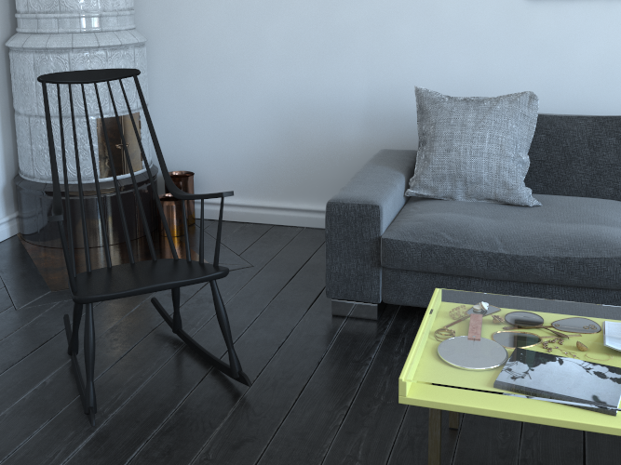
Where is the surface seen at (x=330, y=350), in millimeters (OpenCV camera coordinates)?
(69, 424, 3046)

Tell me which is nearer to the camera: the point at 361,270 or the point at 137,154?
the point at 361,270

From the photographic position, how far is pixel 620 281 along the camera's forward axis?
2.93 meters

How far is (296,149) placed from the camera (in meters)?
4.39

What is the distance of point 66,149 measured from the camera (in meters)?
4.03

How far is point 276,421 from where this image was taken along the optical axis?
2.58 m

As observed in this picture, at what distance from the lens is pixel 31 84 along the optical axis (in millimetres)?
3973

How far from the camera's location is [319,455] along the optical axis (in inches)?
94.8

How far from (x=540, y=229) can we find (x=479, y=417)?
878 mm

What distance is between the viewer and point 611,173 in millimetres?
3558

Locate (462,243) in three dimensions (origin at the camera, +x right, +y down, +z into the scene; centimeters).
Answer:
(56, 4, 310)

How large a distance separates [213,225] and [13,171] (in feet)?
3.68

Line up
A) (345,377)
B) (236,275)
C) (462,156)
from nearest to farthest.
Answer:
(345,377)
(462,156)
(236,275)

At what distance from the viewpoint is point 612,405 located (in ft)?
35.7

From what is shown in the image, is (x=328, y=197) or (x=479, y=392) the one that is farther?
(x=328, y=197)

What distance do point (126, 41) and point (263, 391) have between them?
2089 millimetres

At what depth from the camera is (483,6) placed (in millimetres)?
3906

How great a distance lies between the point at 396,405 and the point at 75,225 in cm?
214

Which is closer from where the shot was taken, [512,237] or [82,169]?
[512,237]

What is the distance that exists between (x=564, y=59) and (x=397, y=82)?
0.81 m

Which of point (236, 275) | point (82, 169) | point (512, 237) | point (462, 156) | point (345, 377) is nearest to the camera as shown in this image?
point (345, 377)

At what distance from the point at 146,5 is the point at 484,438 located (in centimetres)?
301

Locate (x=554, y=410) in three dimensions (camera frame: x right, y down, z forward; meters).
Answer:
(0.55, 0.40, 1.94)
